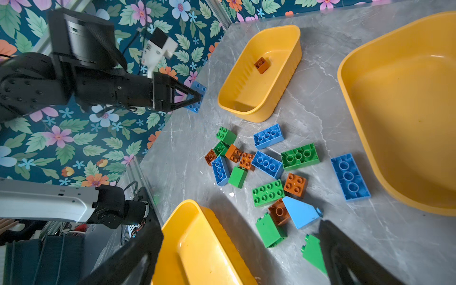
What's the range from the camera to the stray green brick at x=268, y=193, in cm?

30.0 cm

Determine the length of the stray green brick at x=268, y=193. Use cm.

5.9 cm

